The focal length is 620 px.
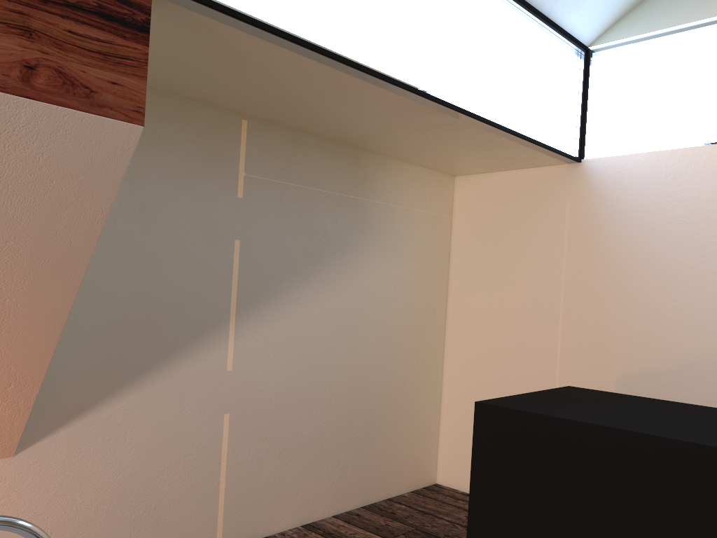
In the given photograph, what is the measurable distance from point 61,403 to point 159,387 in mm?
375

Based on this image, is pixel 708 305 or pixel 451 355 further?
pixel 451 355

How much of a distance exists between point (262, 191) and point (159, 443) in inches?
45.9

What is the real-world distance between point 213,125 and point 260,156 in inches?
10.4

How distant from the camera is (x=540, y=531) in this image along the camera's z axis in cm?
219

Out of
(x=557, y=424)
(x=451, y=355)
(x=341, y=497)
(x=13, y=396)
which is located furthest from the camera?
(x=451, y=355)

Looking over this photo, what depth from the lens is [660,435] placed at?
1930 mm

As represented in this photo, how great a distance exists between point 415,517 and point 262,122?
84.4 inches

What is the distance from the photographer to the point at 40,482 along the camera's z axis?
7.14 ft

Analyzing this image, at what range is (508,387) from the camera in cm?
353

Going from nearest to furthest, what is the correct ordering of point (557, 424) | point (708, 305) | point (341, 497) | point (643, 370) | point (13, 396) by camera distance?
point (13, 396), point (557, 424), point (708, 305), point (643, 370), point (341, 497)

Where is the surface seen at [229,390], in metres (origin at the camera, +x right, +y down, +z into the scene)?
(-0.57, 0.42, 2.71)

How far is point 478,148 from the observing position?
122 inches

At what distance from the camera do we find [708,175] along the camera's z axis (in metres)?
2.86

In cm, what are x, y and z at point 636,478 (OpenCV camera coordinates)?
(88, 59, 197)

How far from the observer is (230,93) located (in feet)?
7.94

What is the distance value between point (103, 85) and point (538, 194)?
2.54 metres

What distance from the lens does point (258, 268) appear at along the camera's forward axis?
2.79 meters

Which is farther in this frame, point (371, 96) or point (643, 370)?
point (643, 370)

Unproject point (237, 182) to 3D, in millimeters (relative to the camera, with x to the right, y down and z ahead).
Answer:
(-527, -483, 2694)

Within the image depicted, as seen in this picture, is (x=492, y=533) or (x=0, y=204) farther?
(x=492, y=533)

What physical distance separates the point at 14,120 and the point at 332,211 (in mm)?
1848

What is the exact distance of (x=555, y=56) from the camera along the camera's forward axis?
3164 millimetres
